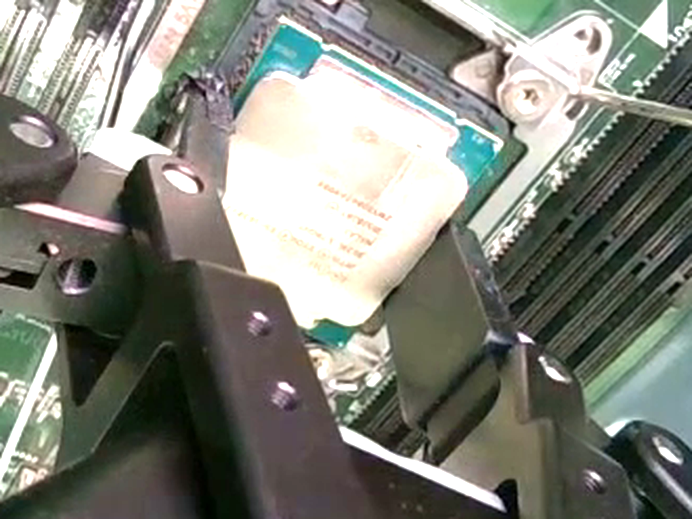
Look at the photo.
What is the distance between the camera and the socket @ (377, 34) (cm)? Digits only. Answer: 14.6
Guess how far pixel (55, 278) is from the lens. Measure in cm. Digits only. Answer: 10.4
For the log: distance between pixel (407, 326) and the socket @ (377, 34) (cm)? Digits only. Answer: 5.3
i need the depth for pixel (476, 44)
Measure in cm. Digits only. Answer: 15.0
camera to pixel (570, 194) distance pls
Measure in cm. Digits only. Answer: 16.9
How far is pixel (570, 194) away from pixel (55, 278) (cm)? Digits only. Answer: 10.5
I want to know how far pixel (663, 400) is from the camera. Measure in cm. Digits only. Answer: 18.9
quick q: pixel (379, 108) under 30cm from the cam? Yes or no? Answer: Yes
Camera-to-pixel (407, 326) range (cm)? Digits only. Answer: 15.7
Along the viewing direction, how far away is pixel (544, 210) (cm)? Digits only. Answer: 17.1
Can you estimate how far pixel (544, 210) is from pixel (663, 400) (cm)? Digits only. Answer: 5.3
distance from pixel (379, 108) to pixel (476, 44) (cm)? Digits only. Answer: 2.1
